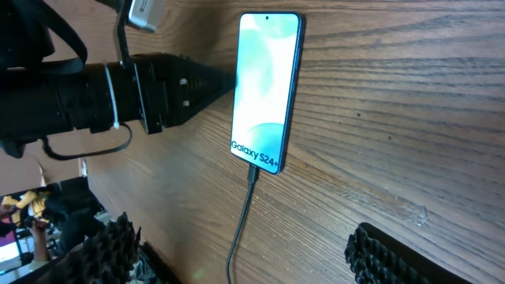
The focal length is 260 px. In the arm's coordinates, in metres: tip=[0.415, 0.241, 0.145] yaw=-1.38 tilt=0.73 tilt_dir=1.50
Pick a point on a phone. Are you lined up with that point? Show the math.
Phone: pixel (271, 31)
Where the gripper would land if lowered vertically: (374, 149)
Error right in the picture: about -0.099 m
Error up in the picture: about 0.097 m
Picture right, in the arm's axes = (cos(yaw), sin(yaw)) = (cos(-1.38), sin(-1.38)) = (0.190, -0.982)
Picture up, in the arm's axes = (-sin(yaw), cos(yaw)) = (0.982, 0.190)
Move = error right * picture right + error up * picture up = -0.099 * (0.190, -0.982) + 0.097 * (0.982, 0.190) = (0.076, 0.116) m
Goal = tip + move = (0.415, 0.241) + (0.076, 0.116) = (0.491, 0.357) m
Length of the move = sqrt(0.076^2 + 0.116^2) = 0.139 m
Lined up (within 0.02 m)? 0.139 >= 0.02, so no
